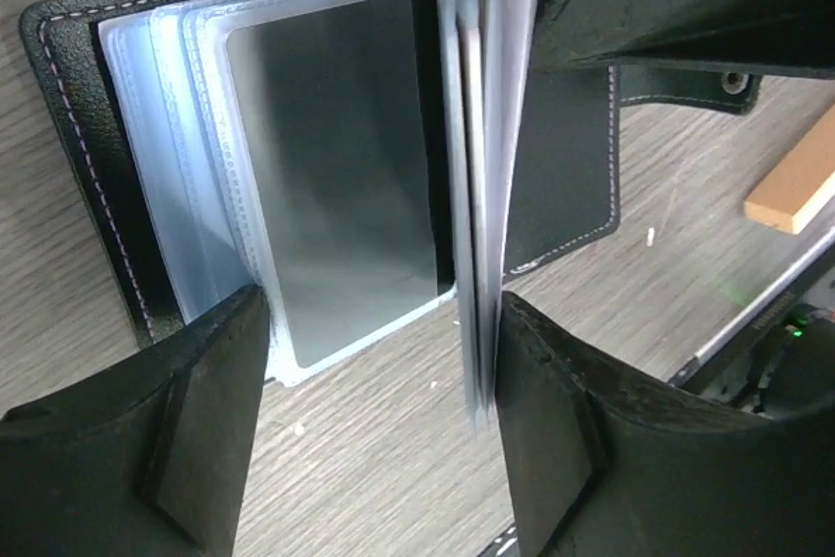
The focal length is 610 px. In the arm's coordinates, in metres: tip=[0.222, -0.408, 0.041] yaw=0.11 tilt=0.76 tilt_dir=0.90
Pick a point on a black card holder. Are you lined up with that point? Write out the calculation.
Black card holder: pixel (567, 163)
Where the gripper would land if lowered straight down: (361, 285)
Error right in the image ~ 0.076 m
Error up in the image ~ 0.020 m
Image right, in the arm's axes = (cos(yaw), sin(yaw)) = (cos(0.11), sin(0.11)) = (0.994, 0.110)
Image up, in the arm's axes = (-sin(yaw), cos(yaw)) = (-0.110, 0.994)
Move = error right * image right + error up * image up = 0.076 * (0.994, 0.110) + 0.020 * (-0.110, 0.994) = (0.073, 0.028) m
Goal = tip + move = (0.222, -0.408) + (0.073, 0.028) = (0.295, -0.380) m
Distance to move = sqrt(0.073**2 + 0.028**2) = 0.078 m
Lined up (within 0.02 m)? 0.078 >= 0.02, so no
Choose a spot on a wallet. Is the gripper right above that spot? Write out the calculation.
Wallet: pixel (314, 106)
Where the gripper would land if lowered straight down: (361, 285)
Error right in the image ~ -0.012 m
Error up in the image ~ 0.047 m
Image right, in the arm's axes = (cos(yaw), sin(yaw)) = (cos(0.11), sin(0.11)) = (0.994, 0.110)
Image up, in the arm's axes = (-sin(yaw), cos(yaw)) = (-0.110, 0.994)
Move = error right * image right + error up * image up = -0.012 * (0.994, 0.110) + 0.047 * (-0.110, 0.994) = (-0.017, 0.045) m
Goal = tip + move = (0.222, -0.408) + (-0.017, 0.045) = (0.205, -0.363) m
Distance to move = sqrt((-0.017)**2 + 0.045**2) = 0.048 m
Lined up (within 0.02 m)? 0.048 >= 0.02, so no
